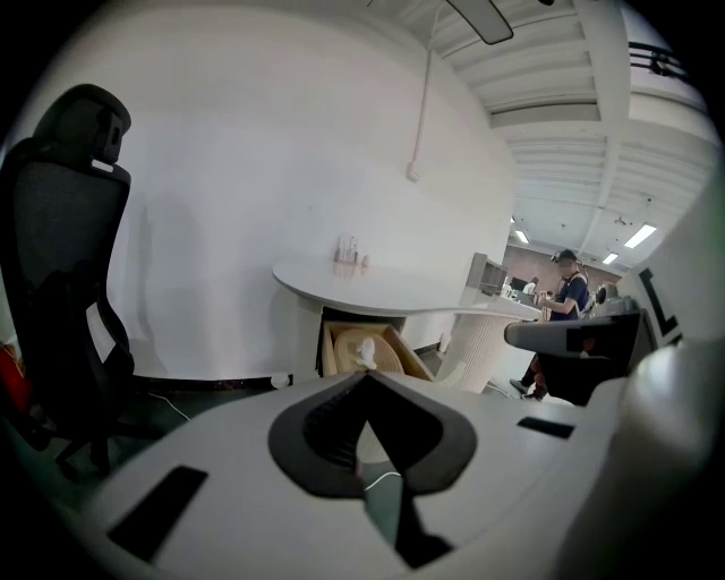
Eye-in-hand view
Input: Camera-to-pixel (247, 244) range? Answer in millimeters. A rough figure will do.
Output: About 586 millimetres.
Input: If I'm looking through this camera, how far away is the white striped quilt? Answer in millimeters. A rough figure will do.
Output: I can't spot any white striped quilt.
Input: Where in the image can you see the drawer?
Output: (363, 350)
